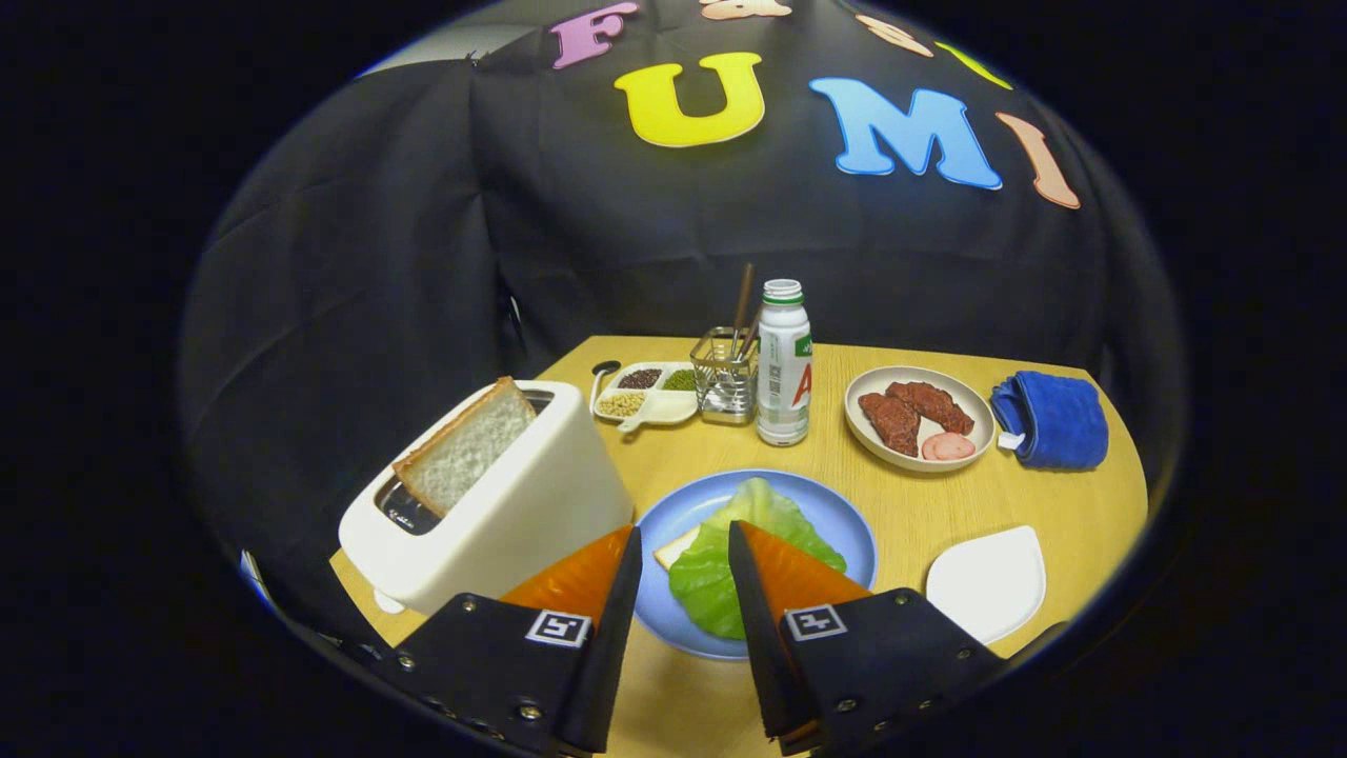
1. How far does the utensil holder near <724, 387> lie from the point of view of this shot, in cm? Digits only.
43.3
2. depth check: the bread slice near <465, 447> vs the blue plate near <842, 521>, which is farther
blue plate
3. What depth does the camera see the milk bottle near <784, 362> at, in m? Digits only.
0.334
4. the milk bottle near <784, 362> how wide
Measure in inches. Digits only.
2.2
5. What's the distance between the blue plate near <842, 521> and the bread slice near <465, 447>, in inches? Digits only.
11.9
